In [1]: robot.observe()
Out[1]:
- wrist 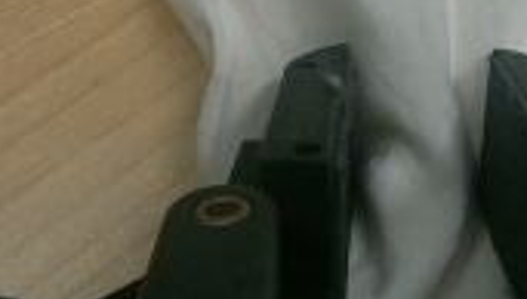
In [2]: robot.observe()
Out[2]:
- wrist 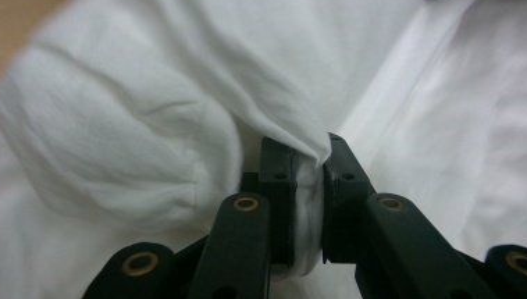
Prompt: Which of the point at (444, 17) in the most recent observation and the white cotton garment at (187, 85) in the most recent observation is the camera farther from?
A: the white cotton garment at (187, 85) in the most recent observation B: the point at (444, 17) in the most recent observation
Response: B

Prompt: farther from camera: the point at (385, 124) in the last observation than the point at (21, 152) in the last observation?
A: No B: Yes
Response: B

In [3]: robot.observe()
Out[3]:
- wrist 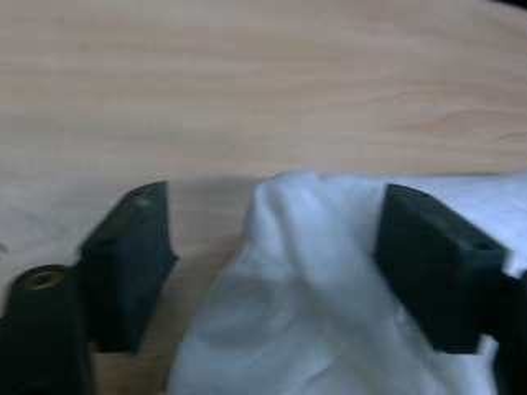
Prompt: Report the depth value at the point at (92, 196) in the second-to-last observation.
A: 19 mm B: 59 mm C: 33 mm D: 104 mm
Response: D

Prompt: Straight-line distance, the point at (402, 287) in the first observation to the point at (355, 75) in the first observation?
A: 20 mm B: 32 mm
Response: B

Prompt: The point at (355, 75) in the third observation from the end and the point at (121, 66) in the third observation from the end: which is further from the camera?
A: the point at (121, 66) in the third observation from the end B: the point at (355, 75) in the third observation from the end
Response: A

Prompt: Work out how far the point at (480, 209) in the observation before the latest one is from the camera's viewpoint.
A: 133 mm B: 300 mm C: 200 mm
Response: A

